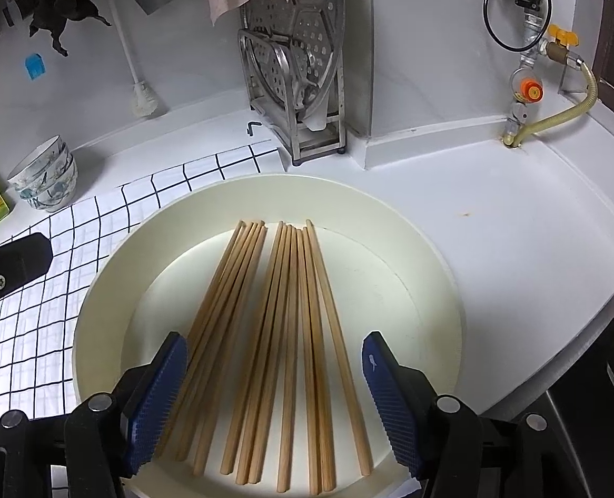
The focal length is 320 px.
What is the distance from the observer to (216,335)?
0.255 metres

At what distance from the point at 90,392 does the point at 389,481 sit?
208 millimetres

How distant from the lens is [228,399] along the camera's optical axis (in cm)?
22.2

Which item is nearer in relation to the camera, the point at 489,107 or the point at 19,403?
the point at 19,403

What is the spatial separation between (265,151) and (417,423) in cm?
38.9

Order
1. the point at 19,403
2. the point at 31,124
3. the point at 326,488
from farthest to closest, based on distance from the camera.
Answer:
1. the point at 31,124
2. the point at 19,403
3. the point at 326,488

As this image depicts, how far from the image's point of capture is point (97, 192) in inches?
17.44

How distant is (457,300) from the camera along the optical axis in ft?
0.677

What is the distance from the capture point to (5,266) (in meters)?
0.079

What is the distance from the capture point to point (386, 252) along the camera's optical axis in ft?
0.947

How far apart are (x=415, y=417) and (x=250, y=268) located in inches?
9.38

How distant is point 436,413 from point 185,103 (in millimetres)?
599

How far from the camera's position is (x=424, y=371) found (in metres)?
0.228

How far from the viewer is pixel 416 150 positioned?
43.6 cm

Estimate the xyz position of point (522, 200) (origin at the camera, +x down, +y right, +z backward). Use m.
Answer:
(-0.072, 0.309, -0.385)

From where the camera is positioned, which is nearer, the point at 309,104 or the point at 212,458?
the point at 212,458

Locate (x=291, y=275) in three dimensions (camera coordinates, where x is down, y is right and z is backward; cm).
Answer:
(2.4, -1.3, -28.8)

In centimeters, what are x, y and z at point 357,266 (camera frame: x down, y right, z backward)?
(1.6, 4.7, -29.6)

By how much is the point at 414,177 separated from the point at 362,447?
338 millimetres

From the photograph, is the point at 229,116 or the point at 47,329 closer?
the point at 47,329

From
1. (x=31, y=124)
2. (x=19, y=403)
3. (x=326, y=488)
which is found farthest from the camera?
(x=31, y=124)

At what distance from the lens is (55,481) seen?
0.172 meters

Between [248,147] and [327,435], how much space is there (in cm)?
35.9
